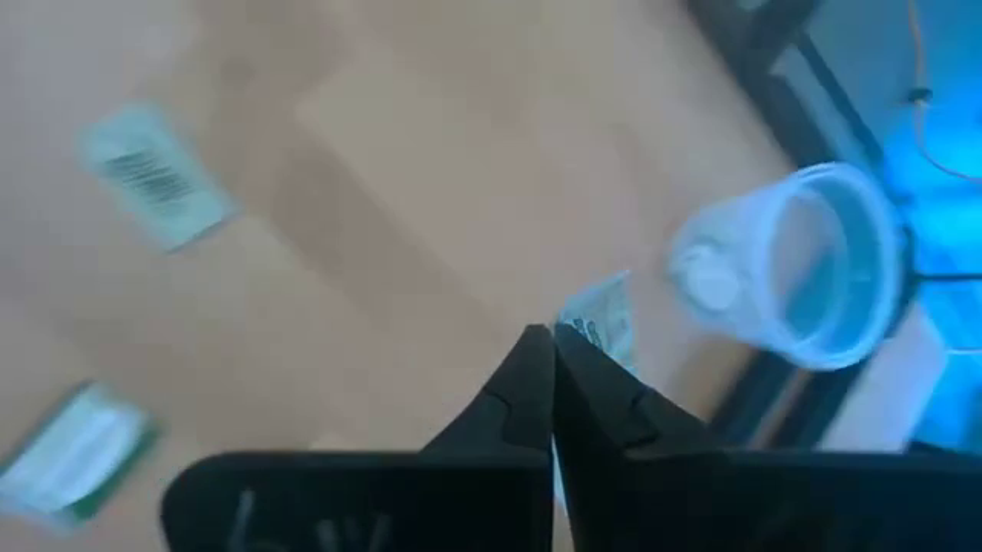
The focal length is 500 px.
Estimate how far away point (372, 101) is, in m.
0.257
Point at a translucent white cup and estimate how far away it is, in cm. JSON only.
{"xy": [786, 253], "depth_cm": 35.3}
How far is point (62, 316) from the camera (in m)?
0.207
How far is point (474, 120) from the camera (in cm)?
27.7
